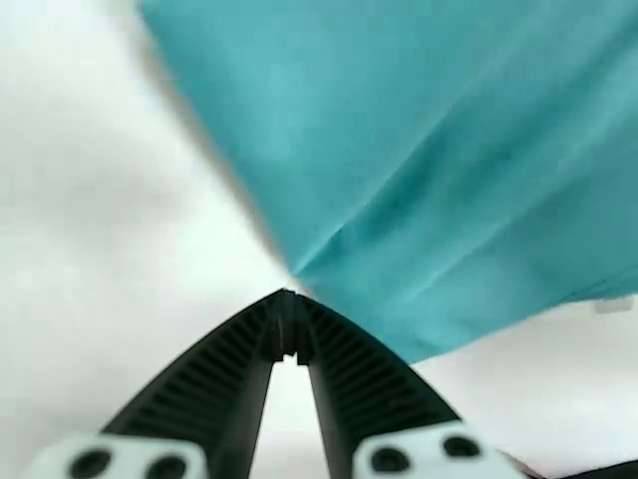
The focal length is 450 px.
I need to know if point 411,202 is closer than 0.12 m to the camera. -> no
What is the depth value of point 433,268? [m] Tell me briefly. -> Around 0.184 m.
Measure how much further back point 628,266 is relative to point 133,70. [m] Tell me briefly. -> 0.046 m behind.
Given point 468,81 and point 103,283, return the one closer to the camera. Tell me briefly. -> Point 468,81.
Taking 0.08 m as the threshold, is point 210,47 beyond it from the camera? -> yes
